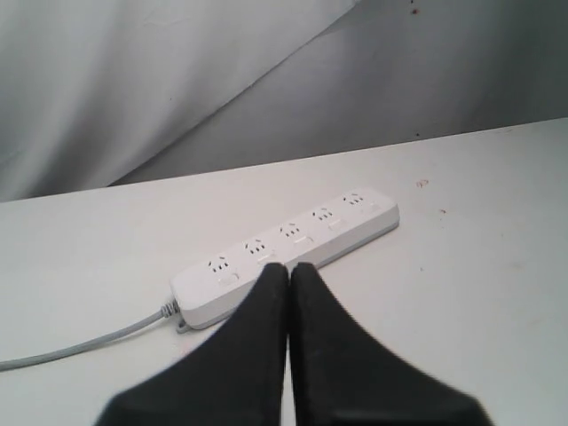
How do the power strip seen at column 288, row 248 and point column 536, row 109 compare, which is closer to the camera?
power strip seen at column 288, row 248
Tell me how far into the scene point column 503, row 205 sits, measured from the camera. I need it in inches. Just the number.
18.7
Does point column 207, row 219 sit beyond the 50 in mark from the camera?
No.
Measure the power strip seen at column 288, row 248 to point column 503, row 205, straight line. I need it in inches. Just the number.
9.4
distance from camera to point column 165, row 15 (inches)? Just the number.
33.7
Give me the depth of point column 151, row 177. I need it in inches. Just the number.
42.8
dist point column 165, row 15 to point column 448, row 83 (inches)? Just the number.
22.5
